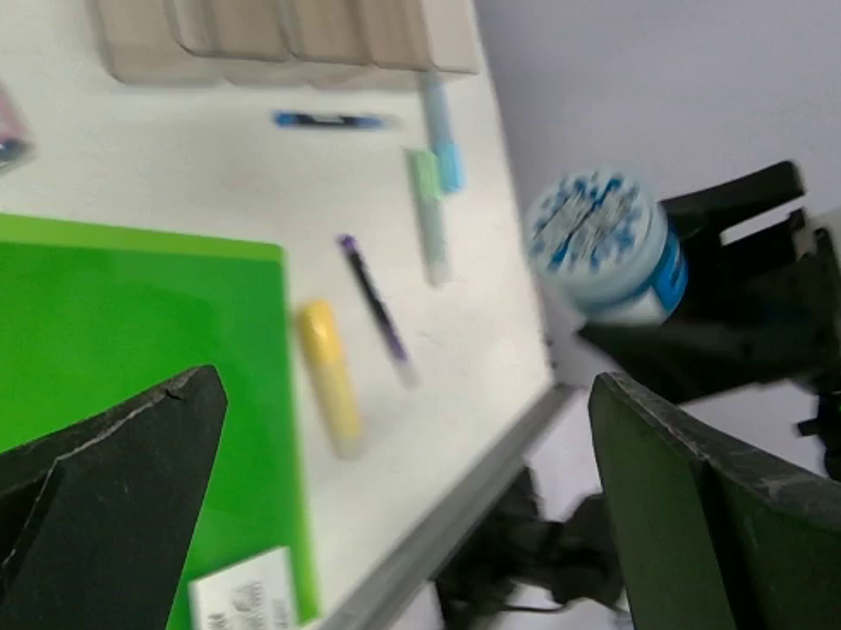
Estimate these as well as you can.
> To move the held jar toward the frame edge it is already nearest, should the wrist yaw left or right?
left
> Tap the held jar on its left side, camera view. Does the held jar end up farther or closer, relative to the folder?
farther
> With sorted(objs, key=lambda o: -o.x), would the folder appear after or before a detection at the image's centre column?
after
